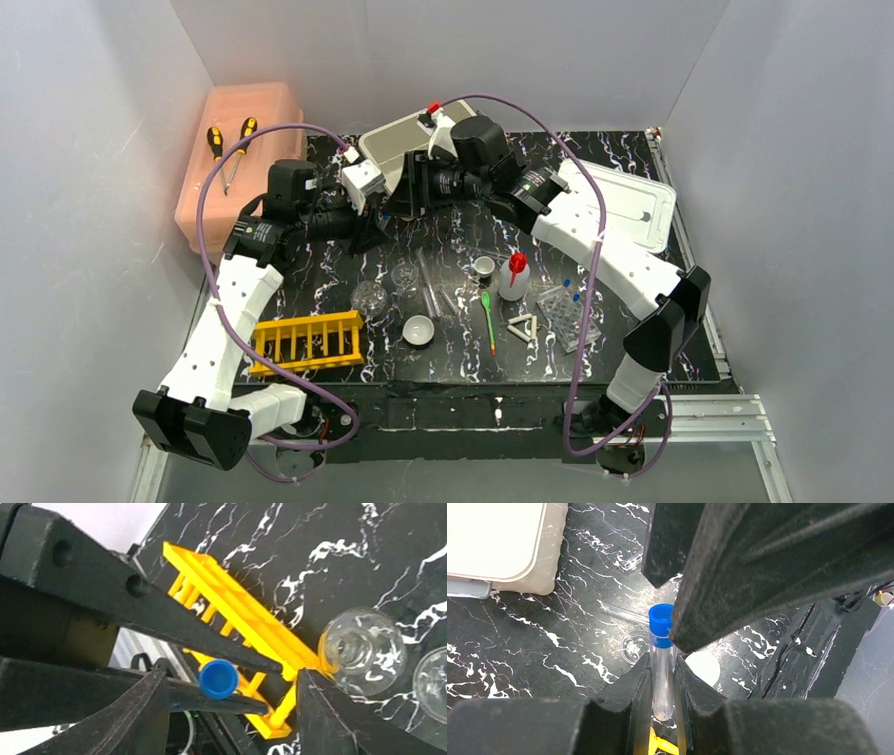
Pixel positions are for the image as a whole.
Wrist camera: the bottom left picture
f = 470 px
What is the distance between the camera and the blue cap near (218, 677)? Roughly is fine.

Roughly 0.16m.

